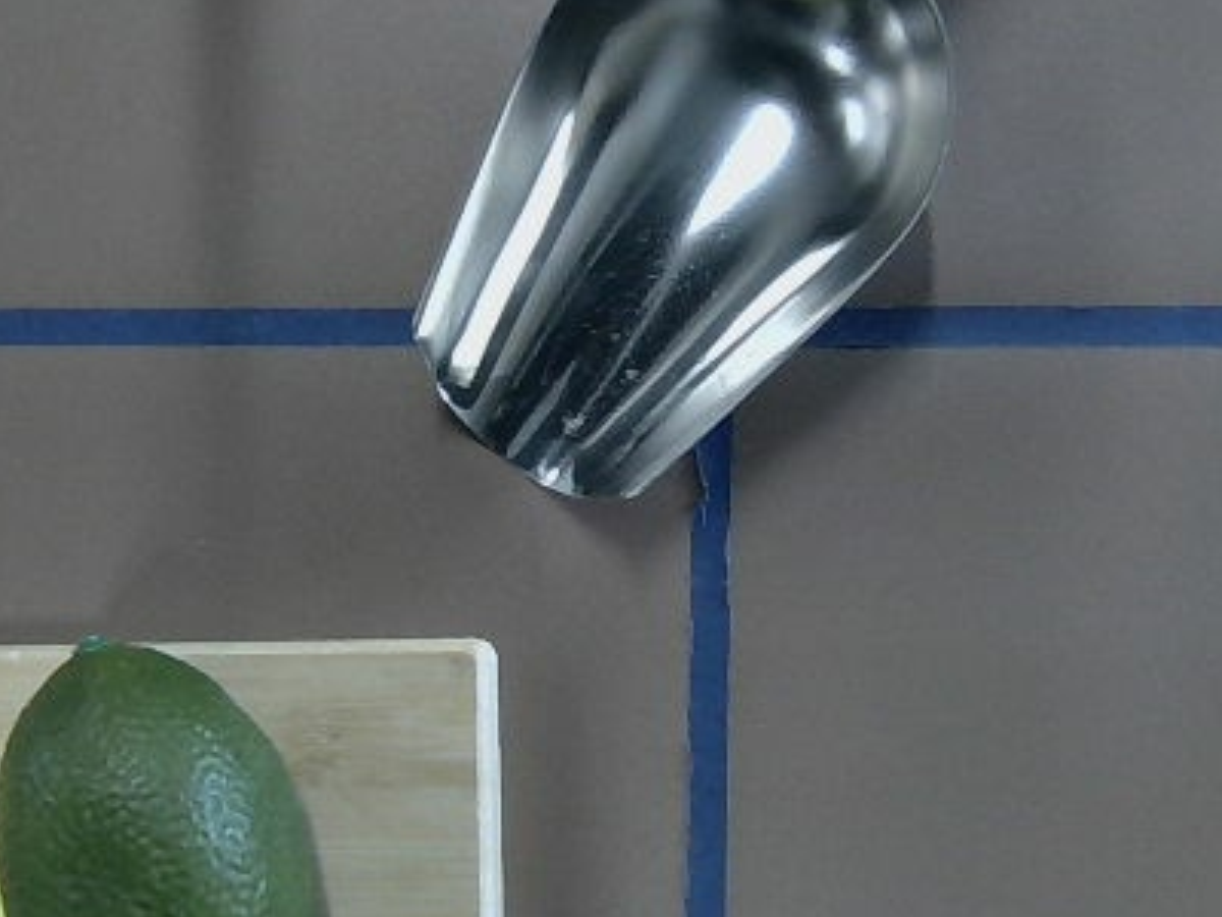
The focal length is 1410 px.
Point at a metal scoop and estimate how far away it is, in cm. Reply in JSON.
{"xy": [722, 139], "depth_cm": 33.6}
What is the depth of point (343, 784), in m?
0.350
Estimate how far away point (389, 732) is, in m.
0.350
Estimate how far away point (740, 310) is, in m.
0.336
